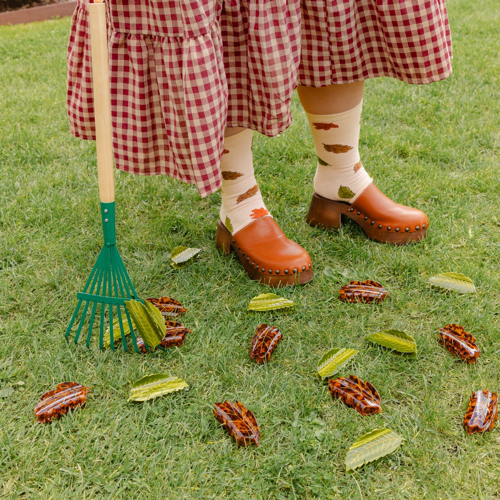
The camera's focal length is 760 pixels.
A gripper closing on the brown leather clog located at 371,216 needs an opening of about 0.10 m.
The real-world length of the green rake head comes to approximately 0.24 m.
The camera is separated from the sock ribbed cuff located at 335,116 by 1.41 m.
